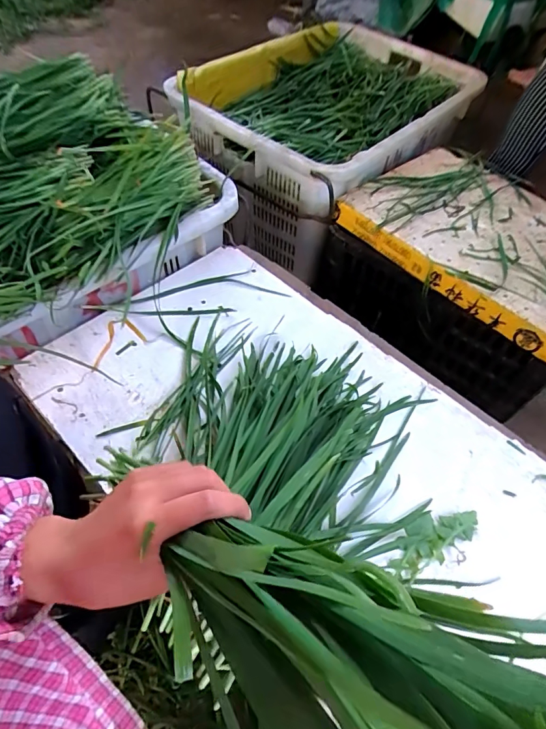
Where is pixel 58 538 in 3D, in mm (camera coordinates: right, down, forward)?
(-122, 99, 242)

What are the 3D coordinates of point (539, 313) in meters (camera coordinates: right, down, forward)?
(0.394, -0.075, 0.627)

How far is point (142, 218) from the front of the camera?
22.29 inches

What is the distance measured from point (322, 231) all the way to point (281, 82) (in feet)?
1.598

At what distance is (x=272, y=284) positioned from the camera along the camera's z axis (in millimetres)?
648

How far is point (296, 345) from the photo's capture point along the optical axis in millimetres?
569

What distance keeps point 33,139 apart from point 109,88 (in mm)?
155

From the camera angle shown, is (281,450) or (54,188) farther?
(54,188)

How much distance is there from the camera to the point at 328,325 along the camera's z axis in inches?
23.76

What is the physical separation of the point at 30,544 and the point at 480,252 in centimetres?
73.6

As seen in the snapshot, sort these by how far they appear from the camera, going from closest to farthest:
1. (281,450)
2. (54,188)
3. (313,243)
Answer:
(281,450), (54,188), (313,243)

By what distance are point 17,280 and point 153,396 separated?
20.9cm

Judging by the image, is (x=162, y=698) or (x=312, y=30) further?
(x=312, y=30)

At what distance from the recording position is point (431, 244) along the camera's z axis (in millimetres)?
709

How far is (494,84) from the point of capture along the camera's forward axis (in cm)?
182.0

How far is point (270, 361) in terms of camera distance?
22.08 inches

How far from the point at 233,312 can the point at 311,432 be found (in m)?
0.218

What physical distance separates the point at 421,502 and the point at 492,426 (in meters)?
0.150

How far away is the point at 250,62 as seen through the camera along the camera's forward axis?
100.3cm

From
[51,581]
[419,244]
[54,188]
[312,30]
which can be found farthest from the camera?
[312,30]

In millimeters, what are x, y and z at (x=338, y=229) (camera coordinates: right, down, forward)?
(122, -250, 787)

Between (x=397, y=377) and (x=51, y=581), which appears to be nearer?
(x=51, y=581)

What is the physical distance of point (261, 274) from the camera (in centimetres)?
65.9
